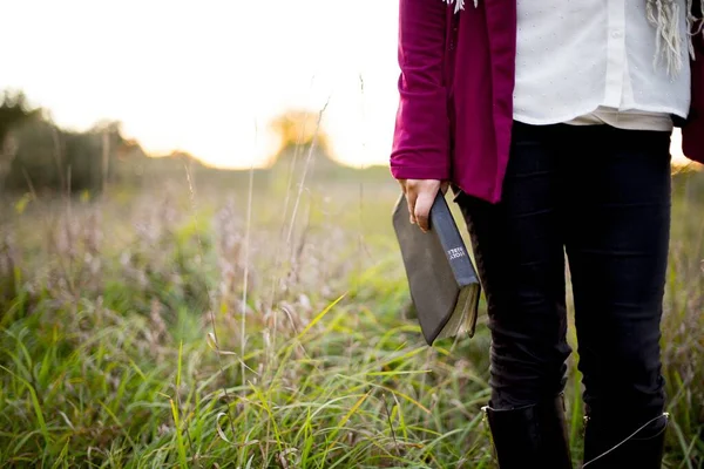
real length of the book cover? (Unit: feet) Answer in JSON.

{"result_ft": 0.9}

Checking: how far is the black jeans at (603, 259) from the book cover at (438, 272)? (Unit: feet) Answer in JSON.

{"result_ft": 0.9}

Can I get the width of the black jeans? (Unit: feet) Answer in JSON.

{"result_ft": 1.0}

What's the camera's distance to the black jeans? (Unit: feet) Answer in JSON.

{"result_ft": 4.8}

